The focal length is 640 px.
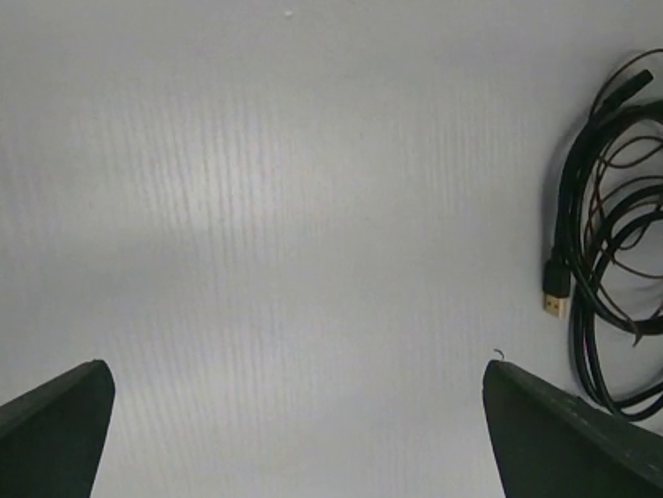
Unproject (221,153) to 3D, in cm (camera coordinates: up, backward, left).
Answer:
(4.0, -27.2, 4.9)

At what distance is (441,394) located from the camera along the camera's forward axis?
345mm

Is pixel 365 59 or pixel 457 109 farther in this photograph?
pixel 457 109

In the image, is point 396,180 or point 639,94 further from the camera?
point 639,94

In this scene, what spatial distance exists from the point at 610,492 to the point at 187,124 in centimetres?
22.1

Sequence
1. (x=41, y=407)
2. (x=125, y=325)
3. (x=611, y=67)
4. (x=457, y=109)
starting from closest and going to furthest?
(x=41, y=407) → (x=125, y=325) → (x=457, y=109) → (x=611, y=67)

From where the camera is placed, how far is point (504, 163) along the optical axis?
0.339m

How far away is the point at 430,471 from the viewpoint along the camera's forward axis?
35.0 centimetres

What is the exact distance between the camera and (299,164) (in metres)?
0.289

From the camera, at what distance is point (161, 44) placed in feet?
0.840

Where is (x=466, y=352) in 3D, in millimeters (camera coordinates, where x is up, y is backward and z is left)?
(-57, -347, -71)

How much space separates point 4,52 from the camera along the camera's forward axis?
9.14 inches

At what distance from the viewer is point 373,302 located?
31.6 centimetres

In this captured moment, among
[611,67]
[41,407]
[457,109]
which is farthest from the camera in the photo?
[611,67]

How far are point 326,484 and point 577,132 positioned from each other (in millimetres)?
232

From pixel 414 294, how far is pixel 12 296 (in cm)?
18.8

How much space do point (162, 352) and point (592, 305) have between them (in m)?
0.242

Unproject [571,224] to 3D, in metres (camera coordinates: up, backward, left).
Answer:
(0.013, -0.354, -0.129)

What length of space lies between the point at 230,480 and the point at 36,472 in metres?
0.208

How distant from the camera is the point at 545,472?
111 millimetres

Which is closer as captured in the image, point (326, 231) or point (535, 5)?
point (326, 231)

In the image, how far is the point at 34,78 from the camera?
9.35 inches

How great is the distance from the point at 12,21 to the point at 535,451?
0.229 metres
